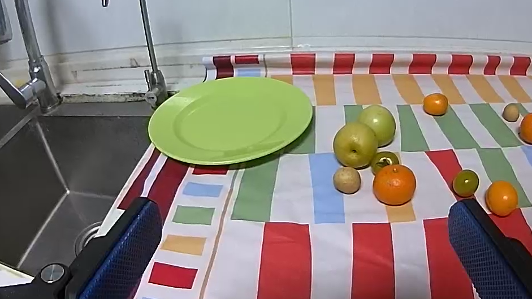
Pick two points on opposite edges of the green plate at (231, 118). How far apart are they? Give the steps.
Actual span ≈ 21.7 cm
Opposite edges: (148, 129), (312, 111)
Apparent span = √((312 - 148)² + (129 - 111)²) = 165 px
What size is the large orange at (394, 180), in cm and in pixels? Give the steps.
Actual span ≈ 3.9 cm
Opposite edges: (394, 164), (394, 205)
Apparent span = 205 - 164 = 41 px
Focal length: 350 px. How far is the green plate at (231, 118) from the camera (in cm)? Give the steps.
Depth = focal length × actual span / apparent span = 350 × 21.7 / 165 = 46.0 cm
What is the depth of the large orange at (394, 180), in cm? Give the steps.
Depth = focal length × actual span / apparent span = 350 × 3.9 / 41 = 33.3 cm
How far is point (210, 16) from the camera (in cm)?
57.7
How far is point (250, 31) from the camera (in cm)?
58.9
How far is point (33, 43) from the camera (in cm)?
50.1
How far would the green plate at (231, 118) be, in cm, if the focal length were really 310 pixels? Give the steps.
Depth = focal length × actual span / apparent span = 310 × 21.7 / 165 = 40.8 cm
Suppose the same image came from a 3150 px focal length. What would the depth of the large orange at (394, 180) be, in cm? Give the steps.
Depth = focal length × actual span / apparent span = 3150 × 3.9 / 41 = 299.6 cm
